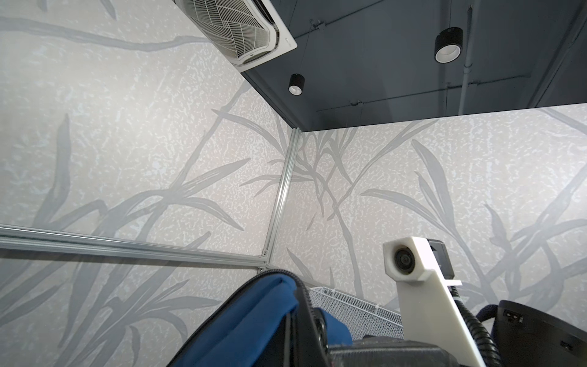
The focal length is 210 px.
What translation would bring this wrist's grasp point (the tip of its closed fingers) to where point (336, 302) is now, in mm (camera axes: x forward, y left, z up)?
(532, -134, -289)

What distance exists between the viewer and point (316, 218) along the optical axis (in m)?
0.784

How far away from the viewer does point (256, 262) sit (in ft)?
2.510

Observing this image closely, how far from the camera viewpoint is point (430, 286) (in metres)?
0.158

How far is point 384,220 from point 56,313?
0.792m

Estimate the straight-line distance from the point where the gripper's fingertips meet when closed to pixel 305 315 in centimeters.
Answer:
2.1

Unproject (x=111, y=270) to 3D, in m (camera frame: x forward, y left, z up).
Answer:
(0.447, 0.395, -0.179)

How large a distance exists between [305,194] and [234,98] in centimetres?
42.7

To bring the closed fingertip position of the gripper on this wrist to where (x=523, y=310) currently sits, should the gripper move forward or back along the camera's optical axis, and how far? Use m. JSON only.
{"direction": "forward", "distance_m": 0.072}

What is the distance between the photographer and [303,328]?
0.069 meters

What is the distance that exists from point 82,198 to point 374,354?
0.548 m

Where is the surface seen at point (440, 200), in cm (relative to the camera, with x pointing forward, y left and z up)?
(59.2, -42.7, -4.7)

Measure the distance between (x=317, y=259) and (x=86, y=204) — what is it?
2.074 feet

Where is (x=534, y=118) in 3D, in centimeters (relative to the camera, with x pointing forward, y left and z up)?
(53.9, -63.5, 15.7)

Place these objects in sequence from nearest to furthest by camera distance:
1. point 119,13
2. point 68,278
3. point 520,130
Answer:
point 68,278 < point 119,13 < point 520,130

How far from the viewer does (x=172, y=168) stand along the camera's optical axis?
54.0 cm

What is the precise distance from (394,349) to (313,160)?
780 millimetres

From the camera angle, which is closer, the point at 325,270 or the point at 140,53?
the point at 140,53

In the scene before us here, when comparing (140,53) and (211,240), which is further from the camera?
(211,240)

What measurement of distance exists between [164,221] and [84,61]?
346mm

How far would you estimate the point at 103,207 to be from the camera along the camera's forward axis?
43.2 cm

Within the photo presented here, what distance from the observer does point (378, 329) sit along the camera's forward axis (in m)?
0.557

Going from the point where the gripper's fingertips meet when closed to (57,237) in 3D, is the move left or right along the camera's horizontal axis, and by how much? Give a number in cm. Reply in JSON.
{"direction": "left", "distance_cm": 40.4}

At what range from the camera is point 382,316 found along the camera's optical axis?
55.2cm

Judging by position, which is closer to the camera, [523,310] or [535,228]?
[523,310]

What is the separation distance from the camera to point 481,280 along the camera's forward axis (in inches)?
19.52

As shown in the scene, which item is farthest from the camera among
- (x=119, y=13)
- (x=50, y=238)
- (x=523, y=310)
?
(x=119, y=13)
